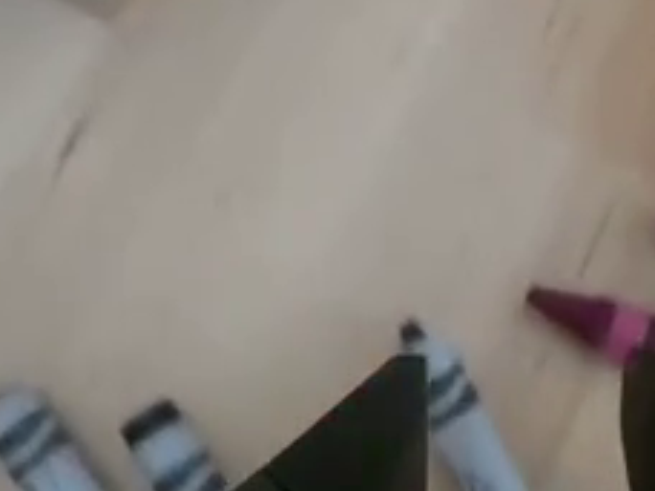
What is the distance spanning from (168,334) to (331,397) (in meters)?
0.025

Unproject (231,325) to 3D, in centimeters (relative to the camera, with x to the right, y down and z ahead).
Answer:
(-1.3, 1.2, 13.9)

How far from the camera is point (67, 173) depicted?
0.479 ft

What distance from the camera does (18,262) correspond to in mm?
143

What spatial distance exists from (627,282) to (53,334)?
8.5 centimetres

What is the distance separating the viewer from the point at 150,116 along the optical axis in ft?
0.485

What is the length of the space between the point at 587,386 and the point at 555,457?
0.011 m

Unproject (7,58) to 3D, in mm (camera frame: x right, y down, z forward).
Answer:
(-49, -29, 151)

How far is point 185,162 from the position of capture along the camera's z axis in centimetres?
14.6

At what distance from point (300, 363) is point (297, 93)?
0.139 ft

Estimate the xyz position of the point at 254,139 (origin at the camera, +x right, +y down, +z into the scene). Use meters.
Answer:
(-0.011, -0.016, 0.146)

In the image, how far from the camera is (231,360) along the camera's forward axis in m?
0.138

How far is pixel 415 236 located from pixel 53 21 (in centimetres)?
6.7

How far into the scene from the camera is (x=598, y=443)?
0.132 m

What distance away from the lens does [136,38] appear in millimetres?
151

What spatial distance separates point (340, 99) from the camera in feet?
0.484

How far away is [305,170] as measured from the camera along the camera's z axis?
0.474ft

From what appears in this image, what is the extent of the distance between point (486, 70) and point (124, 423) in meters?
0.077
